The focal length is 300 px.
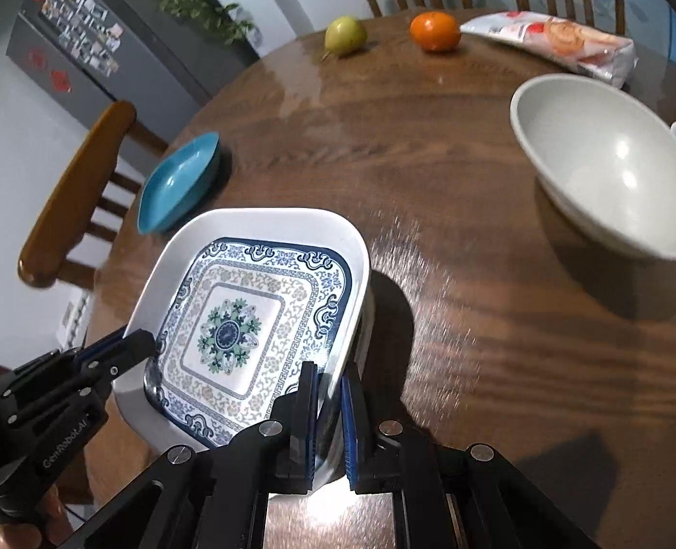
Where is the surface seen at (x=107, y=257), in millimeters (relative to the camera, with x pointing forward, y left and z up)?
(362, 354, 34)

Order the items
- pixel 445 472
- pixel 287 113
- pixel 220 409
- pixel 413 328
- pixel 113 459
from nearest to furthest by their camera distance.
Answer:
pixel 445 472
pixel 220 409
pixel 413 328
pixel 113 459
pixel 287 113

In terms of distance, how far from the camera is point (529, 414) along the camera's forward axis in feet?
0.382

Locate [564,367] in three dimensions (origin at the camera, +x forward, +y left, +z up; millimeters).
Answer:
(118, -120, -46)

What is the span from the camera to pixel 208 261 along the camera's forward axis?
183mm

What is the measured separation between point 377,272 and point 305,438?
12.7 cm

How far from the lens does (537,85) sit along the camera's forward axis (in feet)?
0.433

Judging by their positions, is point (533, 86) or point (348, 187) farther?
point (348, 187)

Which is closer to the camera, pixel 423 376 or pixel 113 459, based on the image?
pixel 423 376

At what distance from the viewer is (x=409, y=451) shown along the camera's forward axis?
0.205 ft

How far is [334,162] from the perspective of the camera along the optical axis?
243mm

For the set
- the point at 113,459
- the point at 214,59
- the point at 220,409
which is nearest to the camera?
the point at 220,409

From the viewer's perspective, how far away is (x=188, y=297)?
176 mm

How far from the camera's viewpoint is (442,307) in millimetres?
159

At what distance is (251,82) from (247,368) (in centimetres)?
48.9

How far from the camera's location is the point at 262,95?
0.373 m

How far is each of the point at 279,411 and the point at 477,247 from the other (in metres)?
0.144

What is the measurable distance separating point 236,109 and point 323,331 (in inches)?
15.83

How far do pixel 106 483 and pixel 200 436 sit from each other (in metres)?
0.231

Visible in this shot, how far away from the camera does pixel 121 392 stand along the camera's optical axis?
143 mm

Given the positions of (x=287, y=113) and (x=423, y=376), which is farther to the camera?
(x=287, y=113)

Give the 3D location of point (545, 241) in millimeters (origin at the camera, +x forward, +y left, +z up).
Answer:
(150, -127, 22)

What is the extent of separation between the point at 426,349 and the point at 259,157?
0.250m
